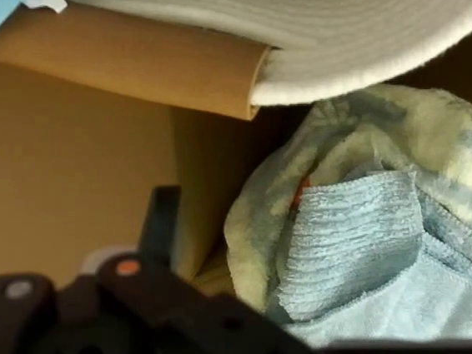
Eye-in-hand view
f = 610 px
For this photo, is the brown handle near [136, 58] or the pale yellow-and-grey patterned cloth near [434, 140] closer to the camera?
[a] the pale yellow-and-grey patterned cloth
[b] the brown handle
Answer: [b] the brown handle
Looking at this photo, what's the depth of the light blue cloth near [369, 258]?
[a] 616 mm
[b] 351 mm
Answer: [b] 351 mm
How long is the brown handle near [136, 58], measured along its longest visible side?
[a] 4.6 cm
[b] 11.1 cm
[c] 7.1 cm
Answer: [b] 11.1 cm
